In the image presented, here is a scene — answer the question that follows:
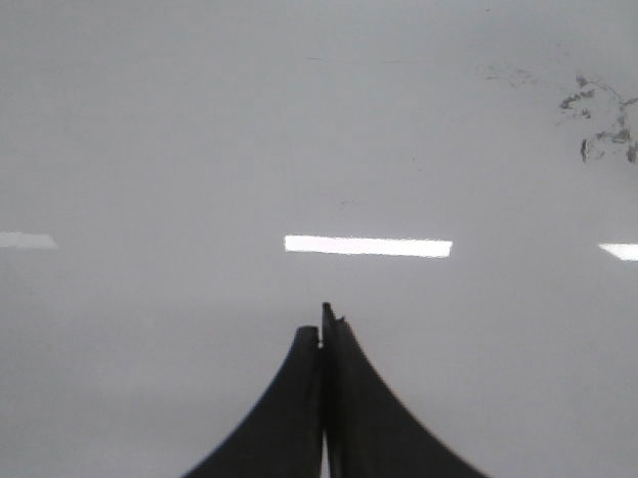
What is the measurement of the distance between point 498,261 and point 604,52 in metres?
0.161

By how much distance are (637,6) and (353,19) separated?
0.195m

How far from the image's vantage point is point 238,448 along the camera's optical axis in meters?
0.069

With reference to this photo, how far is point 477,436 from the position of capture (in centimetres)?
32.0

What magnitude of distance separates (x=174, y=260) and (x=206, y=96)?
11.4cm

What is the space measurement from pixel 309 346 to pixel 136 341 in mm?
259

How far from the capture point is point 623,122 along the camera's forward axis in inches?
13.26

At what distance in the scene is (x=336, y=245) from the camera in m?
0.332

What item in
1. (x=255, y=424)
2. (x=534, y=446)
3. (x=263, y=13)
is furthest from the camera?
(x=263, y=13)

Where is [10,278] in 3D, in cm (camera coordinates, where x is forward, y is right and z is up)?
(33.3, -20.2, -2.6)

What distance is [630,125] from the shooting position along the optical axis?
1.105 ft

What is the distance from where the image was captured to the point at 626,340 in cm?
32.2

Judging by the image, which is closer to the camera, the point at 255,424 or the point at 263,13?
the point at 255,424

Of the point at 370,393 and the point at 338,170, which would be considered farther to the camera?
the point at 338,170

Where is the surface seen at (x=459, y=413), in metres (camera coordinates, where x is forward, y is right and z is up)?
(0.321, 0.088, -0.109)

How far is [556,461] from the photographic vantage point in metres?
0.318

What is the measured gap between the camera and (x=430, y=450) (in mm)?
68

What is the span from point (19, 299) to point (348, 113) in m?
0.249

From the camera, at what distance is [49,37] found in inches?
13.78

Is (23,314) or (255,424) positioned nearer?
(255,424)

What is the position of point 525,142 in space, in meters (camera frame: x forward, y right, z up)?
(0.336, 0.137, 0.064)

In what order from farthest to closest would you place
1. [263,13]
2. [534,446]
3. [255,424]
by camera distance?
[263,13], [534,446], [255,424]

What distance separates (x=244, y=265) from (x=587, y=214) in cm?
22.6
